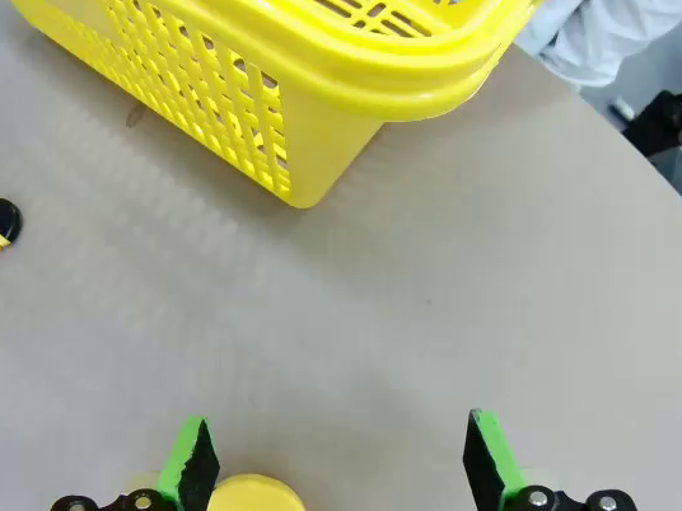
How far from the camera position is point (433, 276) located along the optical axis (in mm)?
270

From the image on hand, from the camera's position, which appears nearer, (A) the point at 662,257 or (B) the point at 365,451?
(B) the point at 365,451

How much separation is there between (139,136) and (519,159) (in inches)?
9.93

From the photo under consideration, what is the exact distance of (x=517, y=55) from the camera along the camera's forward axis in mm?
326

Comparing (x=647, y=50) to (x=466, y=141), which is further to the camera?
(x=647, y=50)

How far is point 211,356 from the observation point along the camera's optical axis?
0.789 feet

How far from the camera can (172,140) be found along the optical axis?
0.878ft

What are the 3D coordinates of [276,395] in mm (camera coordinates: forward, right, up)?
(241, -35, -76)

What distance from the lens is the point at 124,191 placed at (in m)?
0.256

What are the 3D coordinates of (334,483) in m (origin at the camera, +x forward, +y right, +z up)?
(0.233, -0.004, -0.125)

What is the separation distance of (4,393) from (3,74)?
22.9cm

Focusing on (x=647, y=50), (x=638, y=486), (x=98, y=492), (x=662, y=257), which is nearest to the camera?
(x=98, y=492)

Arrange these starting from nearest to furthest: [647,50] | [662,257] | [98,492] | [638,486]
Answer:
[98,492] → [638,486] → [662,257] → [647,50]

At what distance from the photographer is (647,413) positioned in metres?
0.271

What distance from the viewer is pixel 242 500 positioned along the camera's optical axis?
0.205 m

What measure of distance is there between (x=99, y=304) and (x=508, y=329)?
0.796 ft

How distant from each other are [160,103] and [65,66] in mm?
117

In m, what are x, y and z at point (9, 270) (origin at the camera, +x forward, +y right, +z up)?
(0.232, -0.203, -0.006)

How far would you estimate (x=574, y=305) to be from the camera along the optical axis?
0.281 m

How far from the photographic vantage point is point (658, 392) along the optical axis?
0.908ft

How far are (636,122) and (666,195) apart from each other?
1432 millimetres

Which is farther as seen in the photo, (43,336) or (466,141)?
(466,141)

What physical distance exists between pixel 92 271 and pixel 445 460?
0.761 feet
